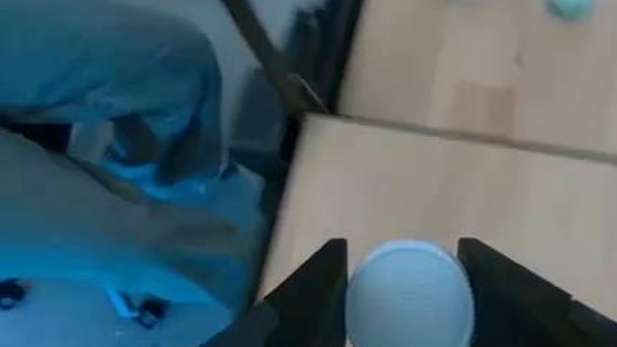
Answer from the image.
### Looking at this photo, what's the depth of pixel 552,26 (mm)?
246 mm.

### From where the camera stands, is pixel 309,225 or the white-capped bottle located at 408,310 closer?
The white-capped bottle located at 408,310.

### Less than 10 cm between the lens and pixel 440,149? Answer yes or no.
No.

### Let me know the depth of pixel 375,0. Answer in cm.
28.3 cm.

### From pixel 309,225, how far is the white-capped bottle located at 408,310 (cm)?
12.4 cm.

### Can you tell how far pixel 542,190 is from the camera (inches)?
7.3 in.

